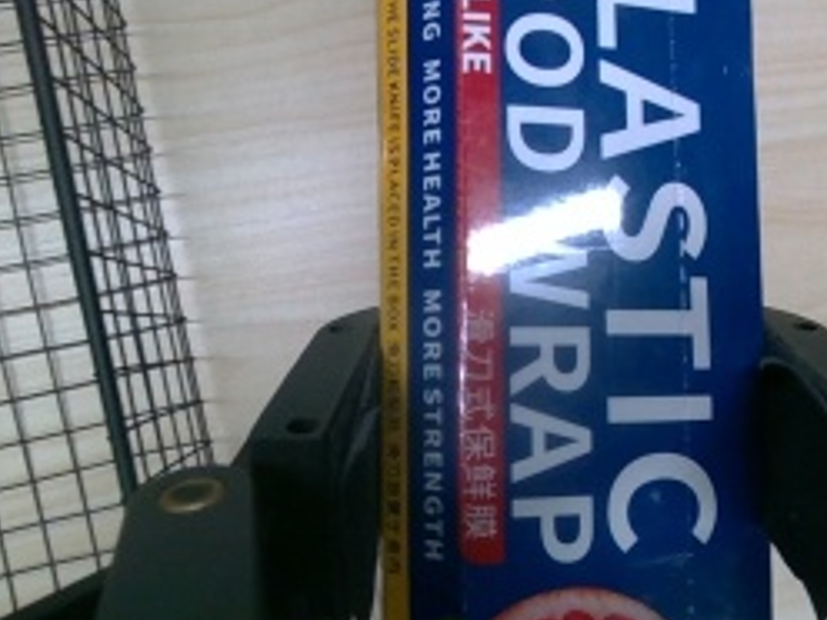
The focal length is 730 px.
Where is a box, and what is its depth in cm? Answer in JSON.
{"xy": [578, 608], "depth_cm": 8.2}
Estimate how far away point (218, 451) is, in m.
0.226
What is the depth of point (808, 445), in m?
0.080
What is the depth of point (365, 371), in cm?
8.7
